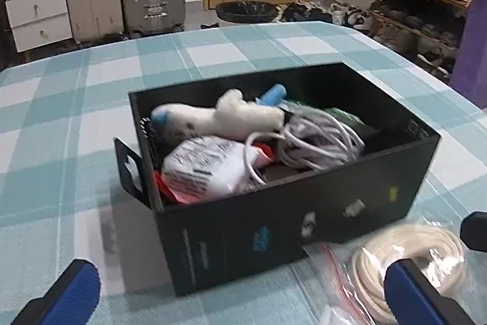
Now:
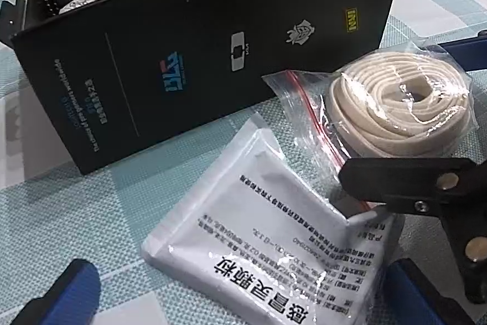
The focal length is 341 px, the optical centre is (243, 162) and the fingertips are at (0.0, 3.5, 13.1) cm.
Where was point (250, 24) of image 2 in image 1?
[319, 206]
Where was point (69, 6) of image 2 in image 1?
[179, 166]
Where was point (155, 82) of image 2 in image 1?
[248, 245]
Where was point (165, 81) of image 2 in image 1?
[254, 244]
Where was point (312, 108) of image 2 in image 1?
[339, 274]
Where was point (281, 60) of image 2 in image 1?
[335, 226]
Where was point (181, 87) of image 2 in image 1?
[265, 248]
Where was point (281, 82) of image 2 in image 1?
[319, 254]
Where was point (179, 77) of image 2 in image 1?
[264, 242]
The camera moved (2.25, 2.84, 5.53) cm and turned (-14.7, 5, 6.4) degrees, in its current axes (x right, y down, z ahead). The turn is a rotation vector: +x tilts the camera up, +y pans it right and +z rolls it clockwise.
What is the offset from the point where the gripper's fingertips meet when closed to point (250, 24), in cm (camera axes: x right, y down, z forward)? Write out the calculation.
Same point in image 1: (319, 206)
Lens distortion: too large to triangulate
Depth ~ 12.7 cm
Right of the camera ~ 0.3 cm
Down from the camera ~ -5.5 cm
Offset = (right, down, depth) - fingertips = (0.3, -5.5, 12.7) - (0.0, 3.5, 13.1) = (0.3, -9.0, -0.4) cm
If I closed now, would that point be between the fingertips? no
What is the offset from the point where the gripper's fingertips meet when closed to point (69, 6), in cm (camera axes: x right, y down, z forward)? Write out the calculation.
Same point in image 1: (179, 166)
Lens distortion: too large to triangulate
Depth ~ 13.8 cm
Right of the camera ~ -8.5 cm
Down from the camera ~ -7.6 cm
Offset = (right, down, depth) - fingertips = (-8.5, -7.6, 13.8) - (0.0, 3.5, 13.1) = (-8.5, -11.1, 0.7) cm
If I closed now, would that point be between the fingertips? no
